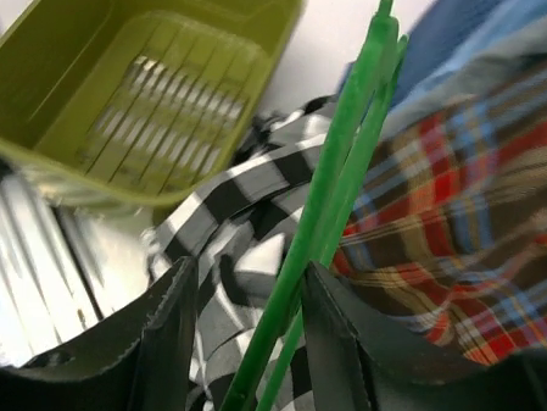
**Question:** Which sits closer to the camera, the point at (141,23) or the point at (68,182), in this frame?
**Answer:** point at (68,182)

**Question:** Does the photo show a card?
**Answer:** No

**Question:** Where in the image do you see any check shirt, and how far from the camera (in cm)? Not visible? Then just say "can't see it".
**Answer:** (227,225), 41.0 centimeters

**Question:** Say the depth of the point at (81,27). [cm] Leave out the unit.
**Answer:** 61.3

